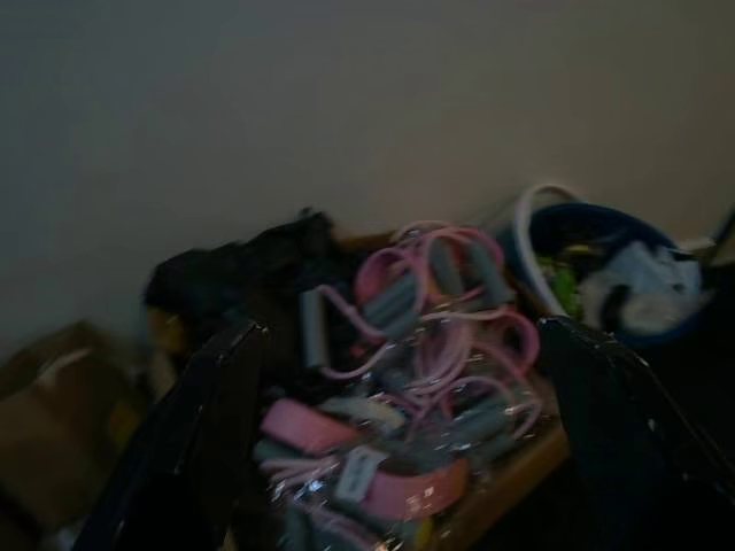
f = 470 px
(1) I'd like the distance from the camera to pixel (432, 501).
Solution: 18.3 in
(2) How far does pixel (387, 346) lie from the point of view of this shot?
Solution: 23.2 in
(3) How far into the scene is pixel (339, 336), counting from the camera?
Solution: 24.2 in
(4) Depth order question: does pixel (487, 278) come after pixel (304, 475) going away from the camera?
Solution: yep
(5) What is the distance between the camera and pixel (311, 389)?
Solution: 23.2 in
